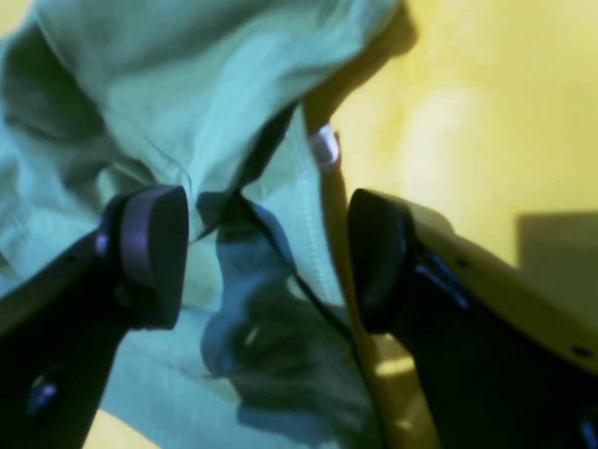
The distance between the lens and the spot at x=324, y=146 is 0.116 m.
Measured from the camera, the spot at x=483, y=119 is 0.116 m away.
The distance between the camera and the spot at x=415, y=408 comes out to 0.120 m.
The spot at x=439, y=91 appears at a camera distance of 0.120 m.
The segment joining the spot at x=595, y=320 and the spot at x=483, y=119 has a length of 0.070 m.
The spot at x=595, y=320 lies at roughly 0.111 m from the camera.
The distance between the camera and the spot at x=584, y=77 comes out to 0.108 m.
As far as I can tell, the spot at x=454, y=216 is 0.121 m from the camera.
